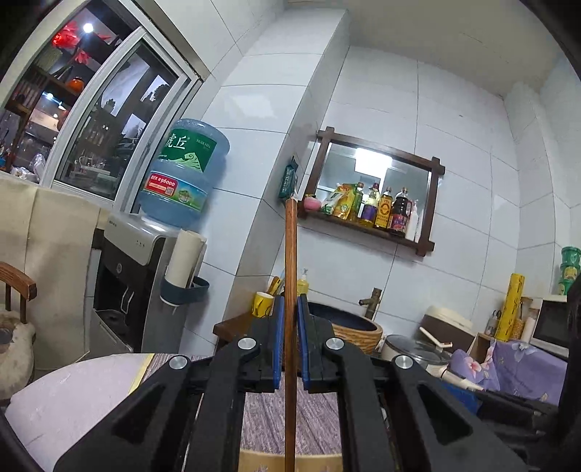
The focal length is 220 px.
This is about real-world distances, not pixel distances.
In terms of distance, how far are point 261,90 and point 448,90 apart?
1.44m

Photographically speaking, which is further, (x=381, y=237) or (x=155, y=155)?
(x=381, y=237)

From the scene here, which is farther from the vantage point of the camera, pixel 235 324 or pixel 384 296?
pixel 384 296

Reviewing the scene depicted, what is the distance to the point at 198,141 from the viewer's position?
25.89 inches

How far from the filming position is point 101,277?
24.11 inches

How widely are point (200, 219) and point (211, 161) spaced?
9.92 inches

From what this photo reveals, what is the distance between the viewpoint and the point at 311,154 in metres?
1.21

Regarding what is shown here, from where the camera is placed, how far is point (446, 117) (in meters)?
1.07

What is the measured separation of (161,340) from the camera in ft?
2.22

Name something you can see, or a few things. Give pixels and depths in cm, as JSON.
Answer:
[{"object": "wooden chopstick", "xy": [291, 261], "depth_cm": 12.6}]

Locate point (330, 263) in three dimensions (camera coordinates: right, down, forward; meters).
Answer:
(0.200, 0.101, 1.124)

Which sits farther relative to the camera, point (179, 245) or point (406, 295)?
point (406, 295)

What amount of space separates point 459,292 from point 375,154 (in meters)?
0.92

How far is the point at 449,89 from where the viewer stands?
1080mm

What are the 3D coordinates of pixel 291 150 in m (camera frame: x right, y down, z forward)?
(0.000, -0.411, 0.923)

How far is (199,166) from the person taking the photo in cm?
68.7

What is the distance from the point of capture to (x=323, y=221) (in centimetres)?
116.2

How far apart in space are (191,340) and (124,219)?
21.69 inches
